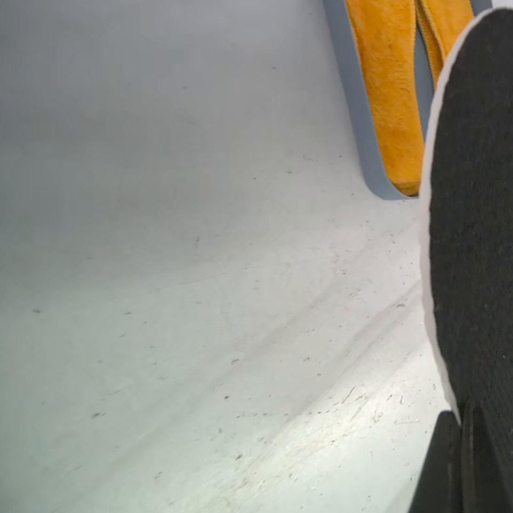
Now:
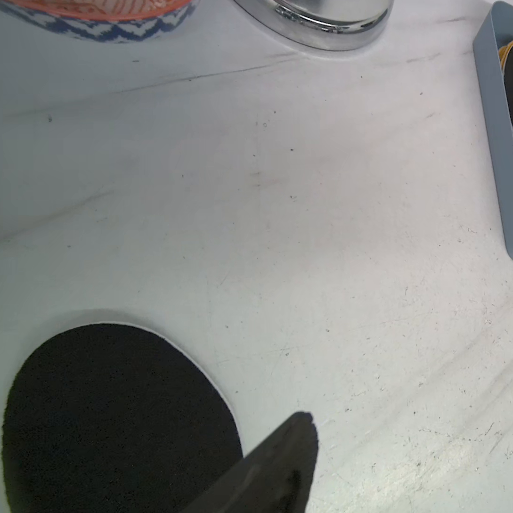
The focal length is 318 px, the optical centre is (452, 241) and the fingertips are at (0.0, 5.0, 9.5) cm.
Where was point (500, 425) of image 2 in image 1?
[365, 387]
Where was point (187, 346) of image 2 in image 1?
out of view
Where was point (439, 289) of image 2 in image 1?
[259, 237]
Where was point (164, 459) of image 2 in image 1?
out of view
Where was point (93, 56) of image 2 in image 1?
out of view
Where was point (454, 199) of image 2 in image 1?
[278, 116]
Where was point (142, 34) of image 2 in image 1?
out of view
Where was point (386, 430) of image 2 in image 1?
[179, 426]
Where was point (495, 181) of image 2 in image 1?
[344, 93]
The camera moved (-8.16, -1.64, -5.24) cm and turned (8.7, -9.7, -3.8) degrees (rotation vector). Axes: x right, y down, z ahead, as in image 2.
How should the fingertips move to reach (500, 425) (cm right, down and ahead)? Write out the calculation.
In image 1: (365, 387)
Lens distortion: small
Corrected for the turn = (365, 387) rotated by (-8.7, 9.7, 3.8) degrees = (405, 439)
Parallax in x = 405 - 500 = -95 px
Pixels from centre = 405 - 452 = -47 px
Depth = (focal length * move right - pixels from centre * move ahead) / parallax = (318 * (-8.16) - (-47) * (-5.24)) / (-95) = (-2594.88 - 246.28) / (-95) = -2841.16 / (-95) = 29.9 cm
Right of the camera ≈ 4.6 cm
Down from the camera ≈ 16.2 cm
From the fingertips = (right, down, depth) - fingertips = (4.6, 16.2, 29.9) - (0.0, 5.0, 9.5) = (4.6, 11.2, 20.4) cm
Between the fingers? no
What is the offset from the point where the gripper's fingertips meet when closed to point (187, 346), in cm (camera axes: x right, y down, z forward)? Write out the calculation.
In image 1: out of view, so can't triangulate
Depth by eye ≈ 18.4 cm
Right of the camera ≈ -15.4 cm
Down from the camera ≈ 5.7 cm
From the fingertips = (right, down, depth) - fingertips = (-15.4, 5.7, 18.4) - (0.0, 5.0, 9.5) = (-15.4, 0.7, 8.9) cm
Between the fingers? no
